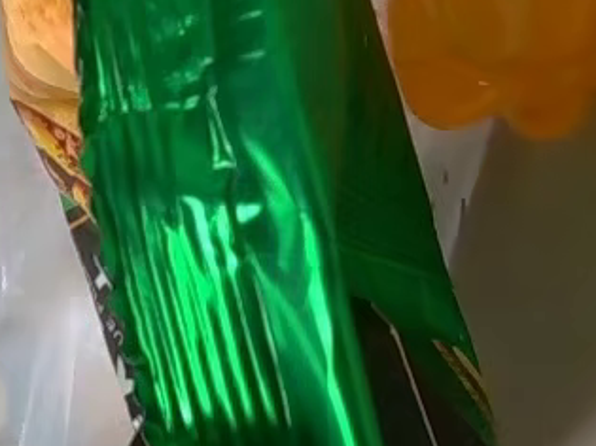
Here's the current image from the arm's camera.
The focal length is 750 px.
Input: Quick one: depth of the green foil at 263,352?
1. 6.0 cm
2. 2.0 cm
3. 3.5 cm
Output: 1.
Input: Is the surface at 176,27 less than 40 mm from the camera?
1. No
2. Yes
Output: 1.
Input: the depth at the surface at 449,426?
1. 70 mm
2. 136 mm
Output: 1.
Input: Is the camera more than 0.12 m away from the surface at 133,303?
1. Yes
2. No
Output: 2.
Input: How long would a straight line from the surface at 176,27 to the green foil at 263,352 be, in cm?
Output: 2.7 cm.
